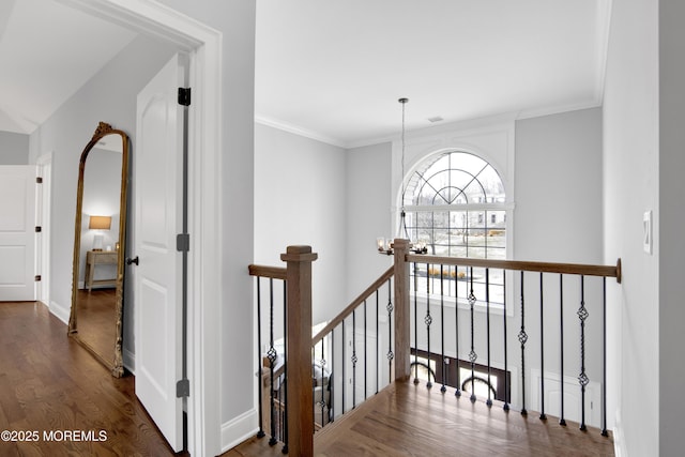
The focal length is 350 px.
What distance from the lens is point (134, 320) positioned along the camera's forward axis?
2545 millimetres

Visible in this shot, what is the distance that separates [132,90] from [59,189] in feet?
7.16

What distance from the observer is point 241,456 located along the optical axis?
1.72 meters

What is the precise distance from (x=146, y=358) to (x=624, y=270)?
103 inches

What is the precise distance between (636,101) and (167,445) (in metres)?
2.58

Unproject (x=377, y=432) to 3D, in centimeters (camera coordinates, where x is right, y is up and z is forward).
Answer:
(19, -113, 194)

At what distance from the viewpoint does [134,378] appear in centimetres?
253

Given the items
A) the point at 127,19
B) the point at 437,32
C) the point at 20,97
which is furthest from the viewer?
the point at 20,97

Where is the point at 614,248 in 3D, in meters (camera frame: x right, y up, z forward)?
(1.81, -0.13, 2.33)

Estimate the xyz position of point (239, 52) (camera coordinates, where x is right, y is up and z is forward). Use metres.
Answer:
(-0.55, 0.93, 1.87)

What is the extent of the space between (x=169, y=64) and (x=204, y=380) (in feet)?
5.40

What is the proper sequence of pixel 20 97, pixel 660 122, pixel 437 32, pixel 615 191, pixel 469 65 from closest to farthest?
pixel 660 122 → pixel 615 191 → pixel 437 32 → pixel 469 65 → pixel 20 97

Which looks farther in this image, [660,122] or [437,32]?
[437,32]

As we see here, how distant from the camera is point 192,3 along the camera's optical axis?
5.43ft

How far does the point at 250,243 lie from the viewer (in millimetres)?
1912

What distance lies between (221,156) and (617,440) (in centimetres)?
246

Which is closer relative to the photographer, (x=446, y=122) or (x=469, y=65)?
(x=469, y=65)

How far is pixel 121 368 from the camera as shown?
8.30 ft

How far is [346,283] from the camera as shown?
6246 mm

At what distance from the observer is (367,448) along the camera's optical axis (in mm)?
1807

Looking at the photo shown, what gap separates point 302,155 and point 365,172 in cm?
120

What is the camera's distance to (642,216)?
1159mm
